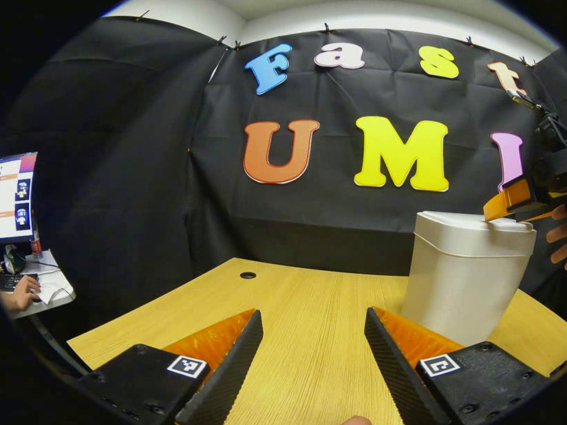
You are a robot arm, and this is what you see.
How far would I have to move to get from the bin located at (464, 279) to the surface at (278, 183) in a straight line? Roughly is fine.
65 cm.
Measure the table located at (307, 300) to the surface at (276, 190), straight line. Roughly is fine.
42 cm.
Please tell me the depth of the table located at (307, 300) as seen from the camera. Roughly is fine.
48 cm.
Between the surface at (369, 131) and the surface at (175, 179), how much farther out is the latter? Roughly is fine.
12 cm.
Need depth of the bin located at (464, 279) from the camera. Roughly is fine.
20 cm.
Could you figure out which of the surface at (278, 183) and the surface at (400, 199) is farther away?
The surface at (278, 183).
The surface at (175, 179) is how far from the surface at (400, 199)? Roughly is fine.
82 cm.
